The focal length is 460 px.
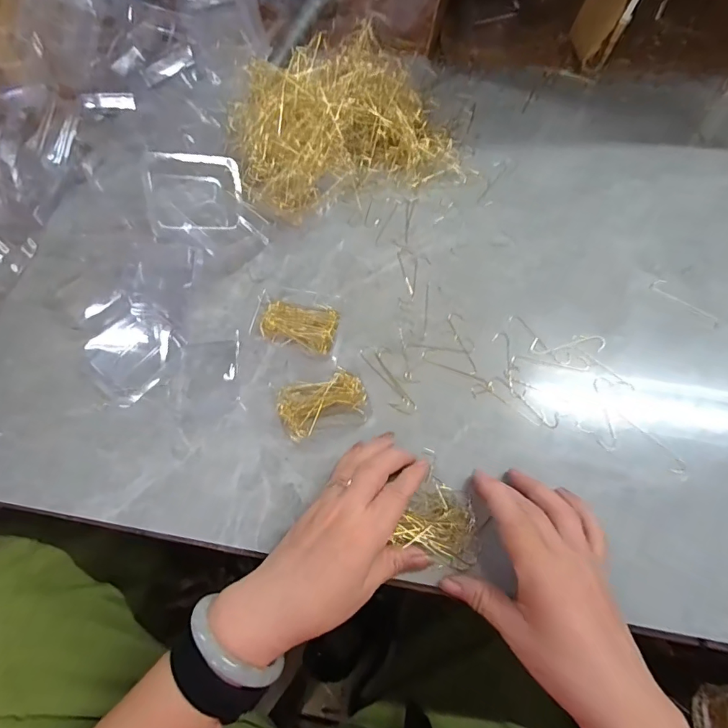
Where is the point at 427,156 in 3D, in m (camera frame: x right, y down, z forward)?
(0.066, -0.217, 0.497)

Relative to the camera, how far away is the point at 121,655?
13.97 inches

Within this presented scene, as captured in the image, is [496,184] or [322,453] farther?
[496,184]

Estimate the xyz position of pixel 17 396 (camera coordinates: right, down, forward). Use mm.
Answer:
(-317, 30, 401)

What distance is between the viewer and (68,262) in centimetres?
46.0

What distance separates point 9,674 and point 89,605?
0.065 metres

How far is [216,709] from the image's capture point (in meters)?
0.265

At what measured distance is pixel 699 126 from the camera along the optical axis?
0.537 meters

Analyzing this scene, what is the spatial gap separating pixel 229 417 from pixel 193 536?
0.099 m

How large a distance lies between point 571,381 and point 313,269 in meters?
0.257

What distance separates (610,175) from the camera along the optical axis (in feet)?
1.667

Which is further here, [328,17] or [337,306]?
[328,17]

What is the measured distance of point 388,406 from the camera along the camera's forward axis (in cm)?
38.4

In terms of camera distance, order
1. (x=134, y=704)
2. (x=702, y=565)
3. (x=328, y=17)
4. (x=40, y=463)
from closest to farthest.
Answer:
(x=134, y=704), (x=702, y=565), (x=40, y=463), (x=328, y=17)

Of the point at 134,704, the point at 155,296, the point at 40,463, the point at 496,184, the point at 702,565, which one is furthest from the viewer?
the point at 496,184

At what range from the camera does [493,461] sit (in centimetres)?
36.6

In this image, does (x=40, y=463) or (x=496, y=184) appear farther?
(x=496, y=184)

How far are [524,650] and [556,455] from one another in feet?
0.481

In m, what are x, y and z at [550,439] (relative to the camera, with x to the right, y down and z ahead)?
(0.148, 0.062, 0.372)

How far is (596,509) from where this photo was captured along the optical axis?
0.348 m

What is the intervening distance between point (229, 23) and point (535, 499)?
24.28 inches

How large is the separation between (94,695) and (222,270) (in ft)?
1.225

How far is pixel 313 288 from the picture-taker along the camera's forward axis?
44.1 cm
